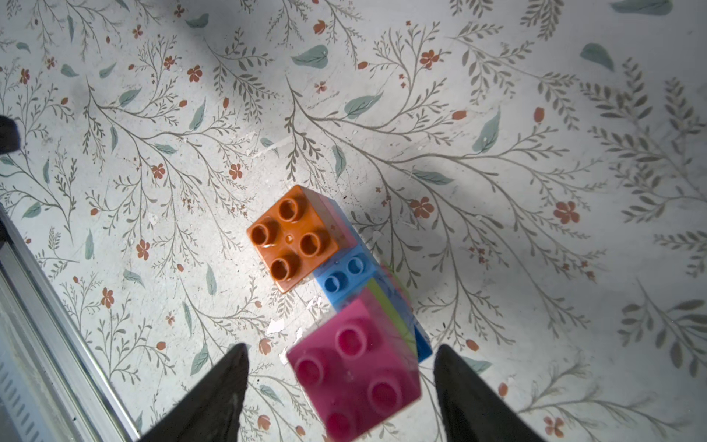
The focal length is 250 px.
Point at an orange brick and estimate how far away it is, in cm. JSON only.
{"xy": [295, 235], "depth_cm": 10.2}
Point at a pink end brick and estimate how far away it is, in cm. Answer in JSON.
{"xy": [354, 362], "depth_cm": 7.3}
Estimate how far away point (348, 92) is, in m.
0.20
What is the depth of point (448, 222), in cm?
17.9
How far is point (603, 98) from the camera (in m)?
0.16
